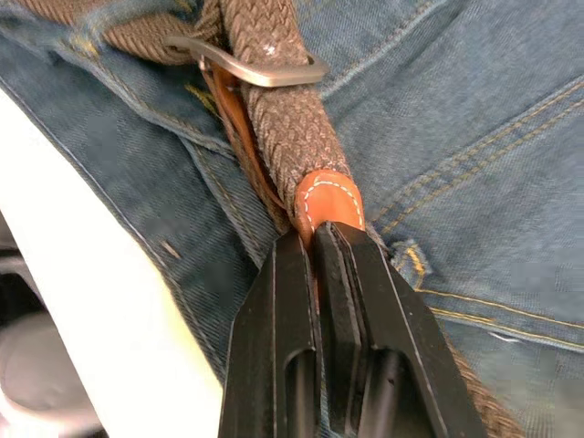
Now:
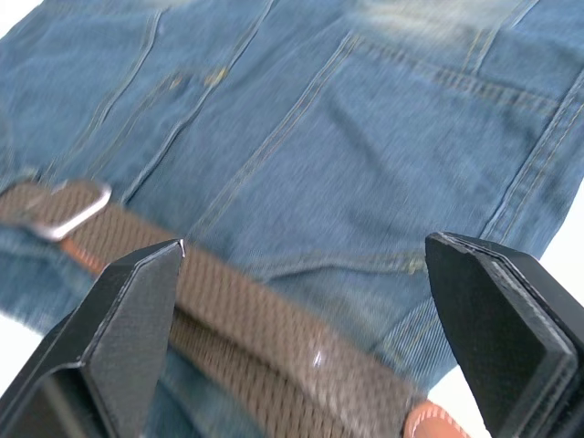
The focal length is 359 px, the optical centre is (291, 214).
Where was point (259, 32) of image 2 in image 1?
out of view
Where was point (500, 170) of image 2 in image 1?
out of view
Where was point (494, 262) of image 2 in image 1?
on the gripper
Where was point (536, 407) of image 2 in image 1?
on the gripper
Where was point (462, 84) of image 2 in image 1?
out of view
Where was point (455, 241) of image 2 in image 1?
on the gripper
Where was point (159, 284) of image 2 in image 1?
on the gripper
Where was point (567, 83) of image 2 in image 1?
out of view
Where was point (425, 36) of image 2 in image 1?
out of view
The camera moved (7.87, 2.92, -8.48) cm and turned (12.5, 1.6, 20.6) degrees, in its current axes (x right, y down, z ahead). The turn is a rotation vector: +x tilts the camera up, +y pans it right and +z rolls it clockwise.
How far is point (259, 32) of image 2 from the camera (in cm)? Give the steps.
Match in image 1: out of view, so can't triangulate
Depth by eye ≈ 27.3 cm
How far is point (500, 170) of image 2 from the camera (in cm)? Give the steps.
Match in image 1: out of view, so can't triangulate
Depth by eye ≈ 20.0 cm
